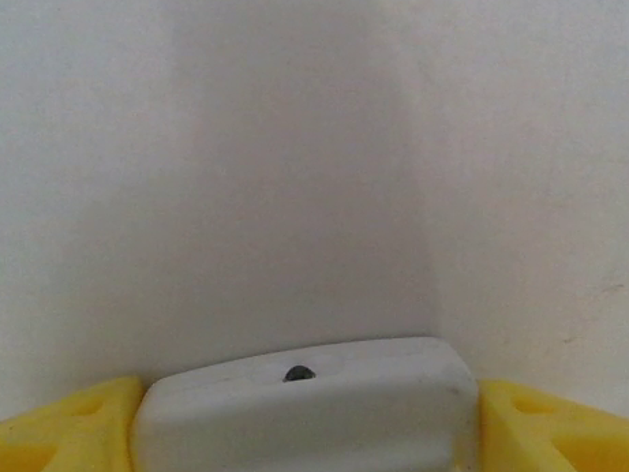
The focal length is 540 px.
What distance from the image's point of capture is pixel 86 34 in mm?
73

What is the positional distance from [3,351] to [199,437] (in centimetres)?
3.7

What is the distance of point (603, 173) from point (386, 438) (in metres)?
0.054

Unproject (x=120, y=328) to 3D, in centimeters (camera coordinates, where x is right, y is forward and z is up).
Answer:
(-3.2, 8.8, -1.5)

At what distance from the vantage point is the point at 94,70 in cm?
7.5

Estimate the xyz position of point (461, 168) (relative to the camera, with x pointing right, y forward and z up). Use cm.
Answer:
(2.3, 8.4, 1.1)

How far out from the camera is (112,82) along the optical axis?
0.248ft

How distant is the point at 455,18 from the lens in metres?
0.077

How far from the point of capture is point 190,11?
0.073 meters

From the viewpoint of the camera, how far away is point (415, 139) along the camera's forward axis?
0.269ft

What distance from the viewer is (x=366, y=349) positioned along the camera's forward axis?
8.8cm

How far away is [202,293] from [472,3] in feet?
0.199

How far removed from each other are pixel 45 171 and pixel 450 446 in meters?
0.073

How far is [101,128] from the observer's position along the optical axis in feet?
0.254

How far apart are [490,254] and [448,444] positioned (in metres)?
0.030

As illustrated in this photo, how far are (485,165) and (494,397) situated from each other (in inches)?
1.41

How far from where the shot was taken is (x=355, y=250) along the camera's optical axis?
87mm

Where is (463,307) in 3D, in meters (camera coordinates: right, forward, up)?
(0.025, 0.092, -0.012)
